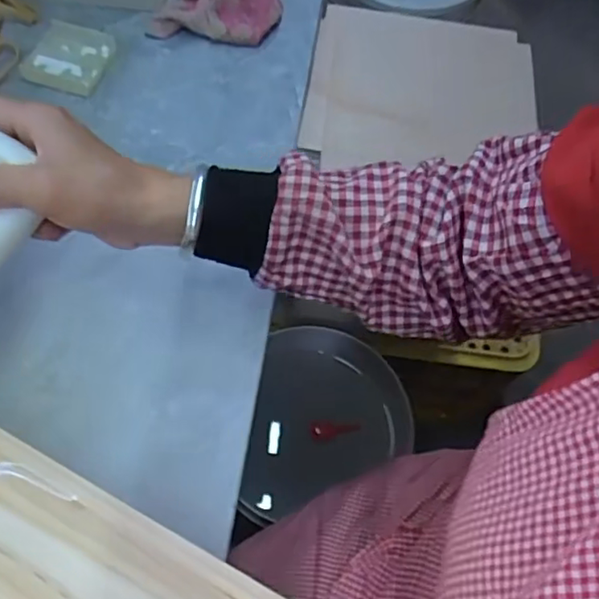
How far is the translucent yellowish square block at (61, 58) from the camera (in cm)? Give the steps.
Opposite edges: (34, 46), (105, 70)
Physical size: about 7.1 cm
Size in the image = sqrt((105 - 34)^2 + (70 - 46)^2) = 75 px
Focal length: about 600 px
Depth = focal length * physical size / size in the image = 600 * 7.1 / 75 = 56.8 cm
